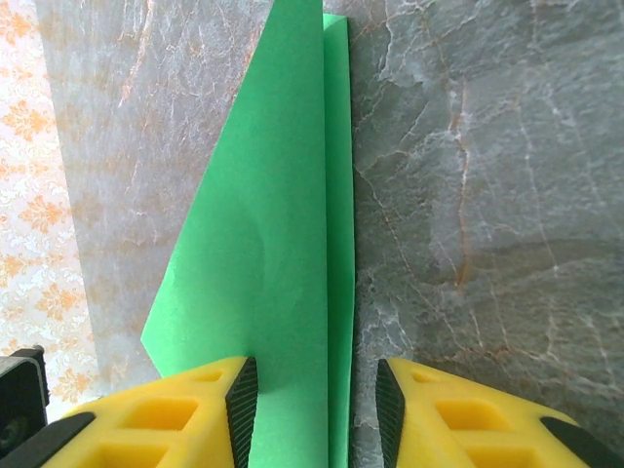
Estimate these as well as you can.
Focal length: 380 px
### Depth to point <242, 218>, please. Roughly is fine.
~99mm

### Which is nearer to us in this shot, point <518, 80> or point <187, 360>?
point <518, 80>

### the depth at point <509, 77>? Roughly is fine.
~70mm

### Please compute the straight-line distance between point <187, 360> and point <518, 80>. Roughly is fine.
~108mm

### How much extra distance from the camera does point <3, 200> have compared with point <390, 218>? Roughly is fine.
~450mm

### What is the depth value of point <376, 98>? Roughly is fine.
~94mm

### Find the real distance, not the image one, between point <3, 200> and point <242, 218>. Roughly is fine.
~625mm

